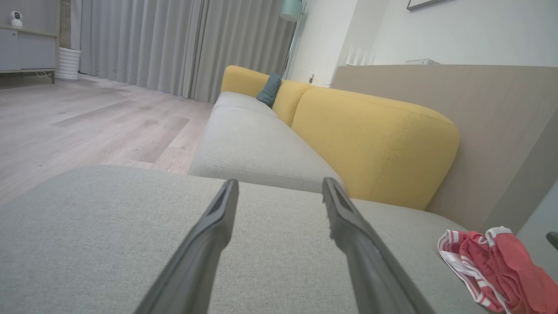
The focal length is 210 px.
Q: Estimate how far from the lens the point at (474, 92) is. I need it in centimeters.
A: Maybe 76.4 cm.
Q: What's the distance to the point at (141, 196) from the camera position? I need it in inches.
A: Somewhere near 14.1 in.
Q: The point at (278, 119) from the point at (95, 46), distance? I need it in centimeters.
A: I'd say 330.8 cm.
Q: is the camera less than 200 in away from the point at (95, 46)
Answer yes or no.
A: Yes
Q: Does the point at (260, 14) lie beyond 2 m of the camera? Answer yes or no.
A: Yes
